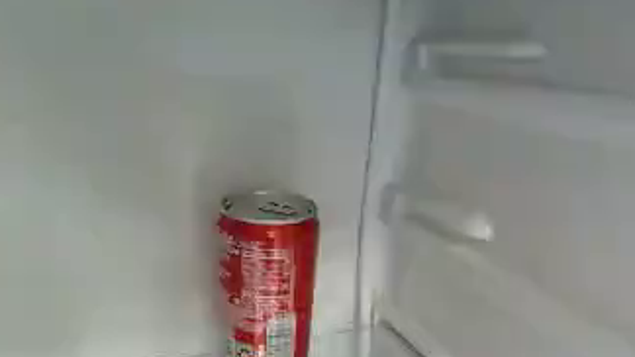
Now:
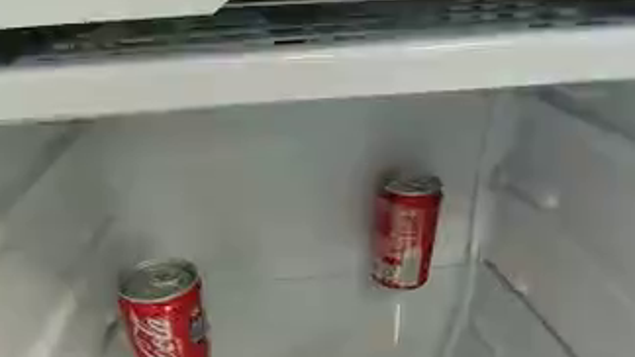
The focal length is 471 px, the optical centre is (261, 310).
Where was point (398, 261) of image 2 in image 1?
[260, 338]
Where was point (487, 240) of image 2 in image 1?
[383, 290]
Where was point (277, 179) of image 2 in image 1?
[40, 203]
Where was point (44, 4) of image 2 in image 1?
out of view
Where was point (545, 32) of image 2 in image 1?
out of view
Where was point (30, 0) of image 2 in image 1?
out of view
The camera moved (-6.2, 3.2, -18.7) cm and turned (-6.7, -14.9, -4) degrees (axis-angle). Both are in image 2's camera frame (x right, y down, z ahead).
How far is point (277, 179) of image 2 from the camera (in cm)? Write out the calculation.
Same point in image 1: (40, 203)
Lens distortion: small
Corrected for the turn = (40, 203) rotated by (6.7, 14.9, 4) degrees = (180, 144)
Shift in x = 180 - 277 = -97 px
Pixels from centre = 180 - 261 = -81 px
Depth = (focal length * move right - pixels from centre * move ahead) / shift = (471 * (-6.2) - (-81) * (-18.7)) / (-97) = (-2920.2 - 1514.7) / (-97) = -4434.9 / (-97) = 45.7 cm
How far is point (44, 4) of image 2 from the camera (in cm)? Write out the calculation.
Same point in image 1: out of view, so can't triangulate
Depth by eye ≈ 14.0 cm
